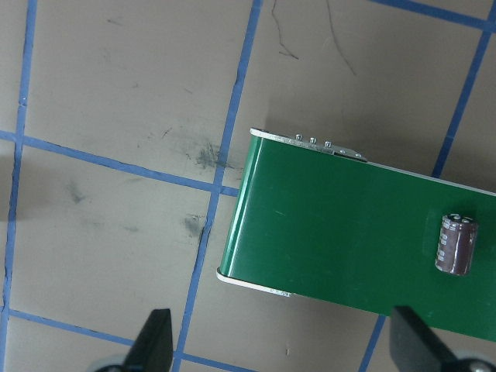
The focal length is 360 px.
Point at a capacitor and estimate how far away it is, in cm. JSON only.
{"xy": [459, 229], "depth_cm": 33.4}
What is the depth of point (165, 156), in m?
0.423
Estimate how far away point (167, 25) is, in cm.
39.0
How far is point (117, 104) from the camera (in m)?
0.412
